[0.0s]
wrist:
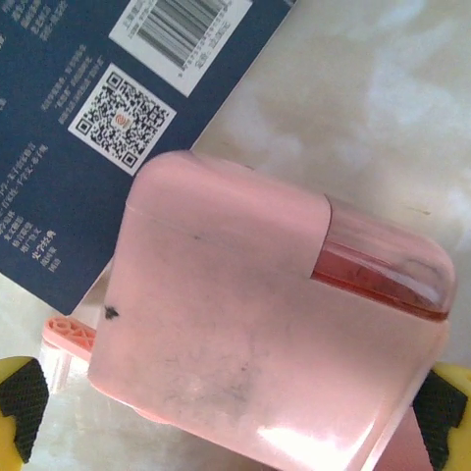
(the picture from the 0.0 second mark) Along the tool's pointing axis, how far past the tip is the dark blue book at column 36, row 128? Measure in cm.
5.4

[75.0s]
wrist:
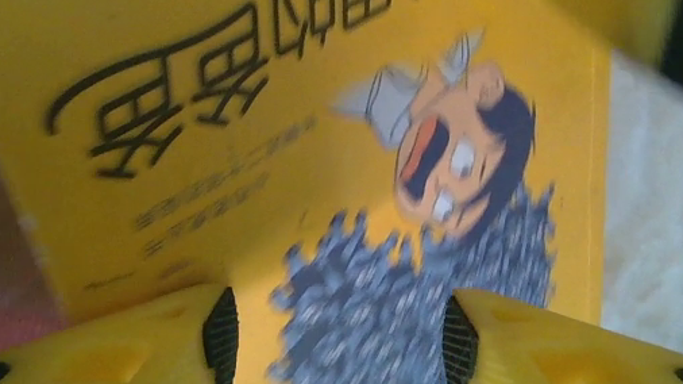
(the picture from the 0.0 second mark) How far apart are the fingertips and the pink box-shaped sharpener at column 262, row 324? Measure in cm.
1.9

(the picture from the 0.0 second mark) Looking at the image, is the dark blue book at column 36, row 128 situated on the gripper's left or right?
left

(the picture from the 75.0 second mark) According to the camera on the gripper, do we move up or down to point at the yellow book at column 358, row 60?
up

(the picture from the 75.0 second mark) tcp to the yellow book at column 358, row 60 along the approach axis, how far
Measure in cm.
2.6

